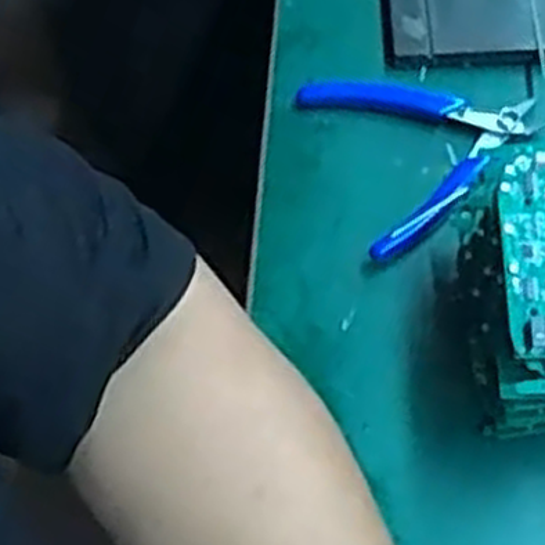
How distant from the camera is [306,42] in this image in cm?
59.1

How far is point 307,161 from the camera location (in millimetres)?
572

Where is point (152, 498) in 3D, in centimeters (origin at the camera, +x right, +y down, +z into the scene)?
(-4.6, 8.7, 41.6)

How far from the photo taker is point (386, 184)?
1.840 ft

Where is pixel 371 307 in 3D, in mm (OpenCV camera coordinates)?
(49, 17, 525)

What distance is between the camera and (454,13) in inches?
23.21

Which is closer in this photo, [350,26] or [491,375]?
[491,375]

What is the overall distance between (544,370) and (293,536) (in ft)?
0.386

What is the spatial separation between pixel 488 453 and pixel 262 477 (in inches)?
4.93

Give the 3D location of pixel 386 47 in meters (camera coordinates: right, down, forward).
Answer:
(0.062, -0.121, 0.585)

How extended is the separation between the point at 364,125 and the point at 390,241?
0.085 metres

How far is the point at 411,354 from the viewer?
509mm

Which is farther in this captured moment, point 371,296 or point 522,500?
point 371,296

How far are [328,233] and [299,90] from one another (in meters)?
0.083

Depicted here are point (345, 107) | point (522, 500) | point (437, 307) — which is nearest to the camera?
point (522, 500)

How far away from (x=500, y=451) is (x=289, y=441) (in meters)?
0.117

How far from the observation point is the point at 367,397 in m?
0.499

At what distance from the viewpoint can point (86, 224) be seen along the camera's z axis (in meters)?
0.401

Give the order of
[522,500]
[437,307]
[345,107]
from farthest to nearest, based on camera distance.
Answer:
[345,107] → [437,307] → [522,500]

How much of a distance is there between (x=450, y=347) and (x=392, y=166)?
110 millimetres

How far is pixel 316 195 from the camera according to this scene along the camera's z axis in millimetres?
563

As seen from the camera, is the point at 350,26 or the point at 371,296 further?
the point at 350,26

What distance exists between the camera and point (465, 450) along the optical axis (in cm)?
48.0
